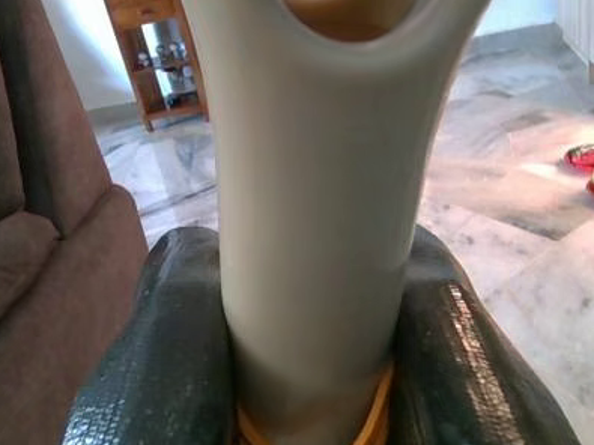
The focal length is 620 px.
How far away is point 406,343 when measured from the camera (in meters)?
0.069

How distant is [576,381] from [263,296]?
1.174m

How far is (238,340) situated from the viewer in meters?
0.067

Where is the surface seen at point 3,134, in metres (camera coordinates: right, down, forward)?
(-0.416, -0.125, 0.839)

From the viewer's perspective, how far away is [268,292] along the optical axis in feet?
0.203

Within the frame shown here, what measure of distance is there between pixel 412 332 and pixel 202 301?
2.4 centimetres

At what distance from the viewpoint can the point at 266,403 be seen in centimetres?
6.9

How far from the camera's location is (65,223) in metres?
0.917

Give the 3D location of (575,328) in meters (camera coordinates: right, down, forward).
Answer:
(0.525, 0.201, 1.209)

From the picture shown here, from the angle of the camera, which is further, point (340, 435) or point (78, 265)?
point (78, 265)

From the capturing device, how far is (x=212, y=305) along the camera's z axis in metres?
0.069

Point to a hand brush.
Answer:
(324, 157)

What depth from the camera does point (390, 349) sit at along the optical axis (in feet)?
0.229

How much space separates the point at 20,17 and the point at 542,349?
106.6 centimetres

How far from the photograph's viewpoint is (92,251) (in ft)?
3.113

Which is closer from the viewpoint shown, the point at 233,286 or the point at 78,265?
the point at 233,286
